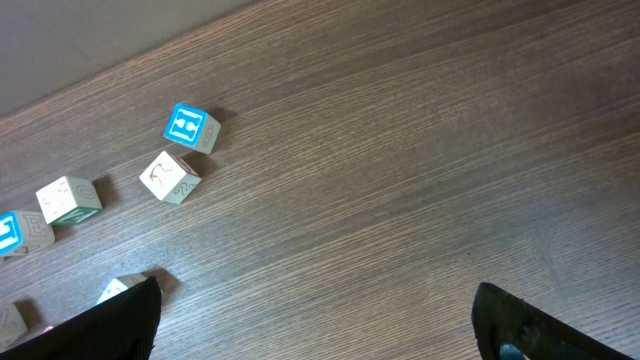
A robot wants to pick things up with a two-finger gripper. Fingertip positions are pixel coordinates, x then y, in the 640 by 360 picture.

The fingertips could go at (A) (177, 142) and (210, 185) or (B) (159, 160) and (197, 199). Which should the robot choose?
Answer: B

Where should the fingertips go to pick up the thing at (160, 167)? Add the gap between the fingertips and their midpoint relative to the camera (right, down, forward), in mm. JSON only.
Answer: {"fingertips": [[153, 156], [203, 203]], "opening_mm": 65, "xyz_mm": [-121, 1, 282]}

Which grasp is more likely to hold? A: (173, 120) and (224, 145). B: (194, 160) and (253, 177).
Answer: A

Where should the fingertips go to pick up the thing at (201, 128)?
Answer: [[190, 102], [214, 163]]

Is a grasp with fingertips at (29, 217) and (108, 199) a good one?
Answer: No

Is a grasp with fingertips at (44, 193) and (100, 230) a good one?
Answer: Yes

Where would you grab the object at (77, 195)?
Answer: [[68, 236], [89, 168]]

